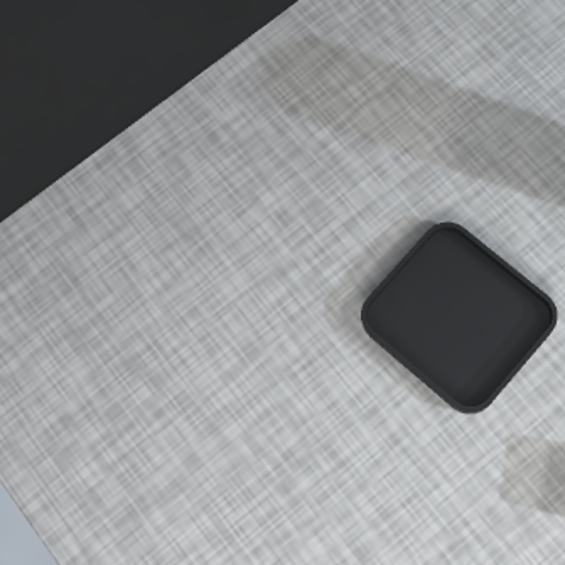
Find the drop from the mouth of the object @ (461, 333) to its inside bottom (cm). roughly 1 centimeter
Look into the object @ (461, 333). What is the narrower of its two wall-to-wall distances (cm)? roughly 9 centimeters
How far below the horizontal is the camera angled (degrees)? roughly 73 deg
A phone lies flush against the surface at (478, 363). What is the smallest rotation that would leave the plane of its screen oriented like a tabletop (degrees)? roughly 0 deg
